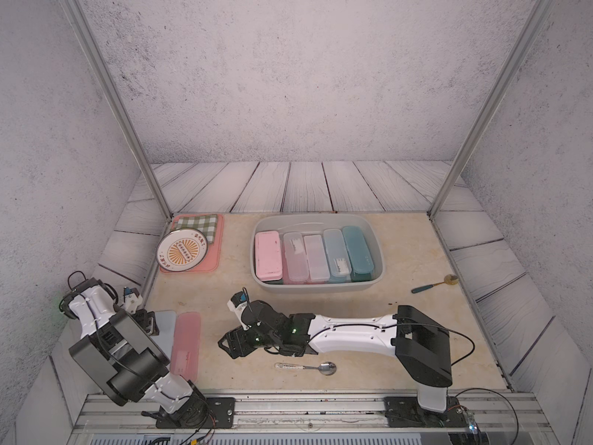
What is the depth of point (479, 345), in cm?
87.3
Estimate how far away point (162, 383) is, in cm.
51.1
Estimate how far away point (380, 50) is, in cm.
80.0
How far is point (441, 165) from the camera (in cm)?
108.7
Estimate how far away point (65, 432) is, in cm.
70.2
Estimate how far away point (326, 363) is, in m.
0.821
